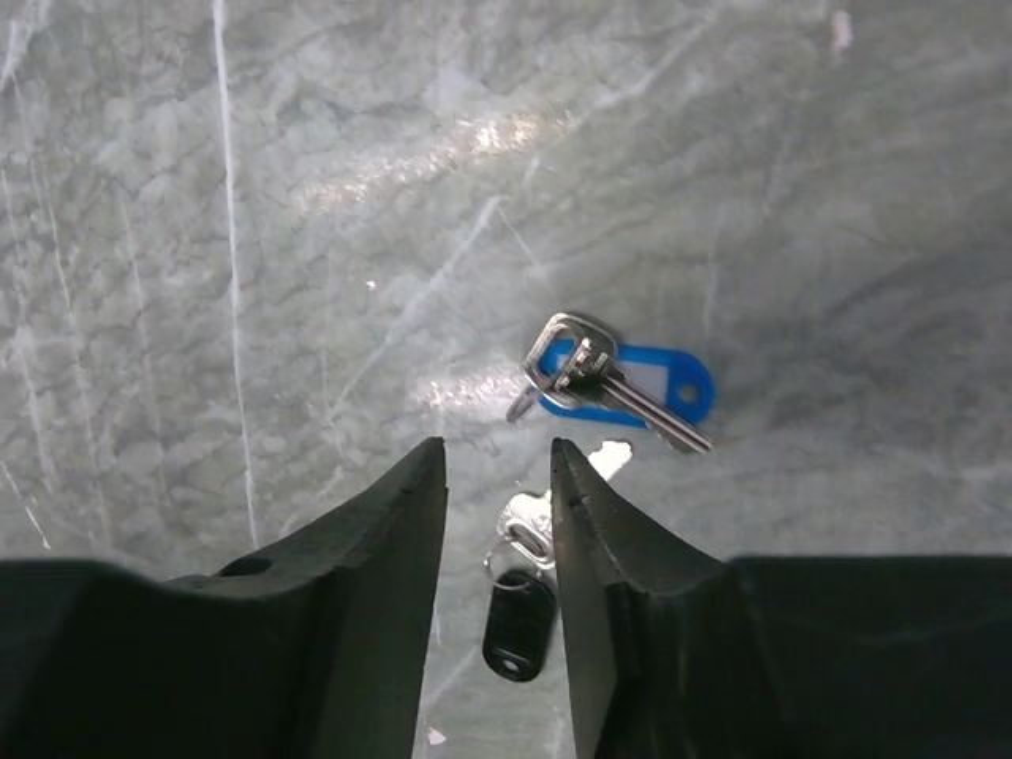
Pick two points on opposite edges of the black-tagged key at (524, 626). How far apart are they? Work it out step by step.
True size ≈ 2.2 cm
Endpoints: (487, 618), (550, 632)
Size in the image = √((550 - 487)² + (632 - 618)²) = 65 px
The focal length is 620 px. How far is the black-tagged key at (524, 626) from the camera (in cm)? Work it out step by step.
Depth = focal length × true size / size in the image = 620 × 2.2 / 65 = 21.0 cm
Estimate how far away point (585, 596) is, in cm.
7.6
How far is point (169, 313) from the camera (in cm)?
20.9
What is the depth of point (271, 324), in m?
0.198
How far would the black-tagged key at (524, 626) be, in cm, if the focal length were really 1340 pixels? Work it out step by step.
Depth = focal length × true size / size in the image = 1340 × 2.2 / 65 = 45.4 cm
